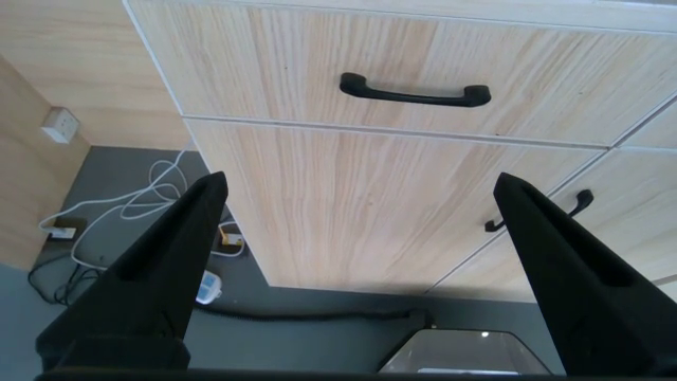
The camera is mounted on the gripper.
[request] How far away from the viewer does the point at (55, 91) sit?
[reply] 0.950 meters.
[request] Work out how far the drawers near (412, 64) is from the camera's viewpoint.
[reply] 0.272 meters.
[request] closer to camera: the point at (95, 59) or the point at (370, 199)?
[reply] The point at (370, 199).
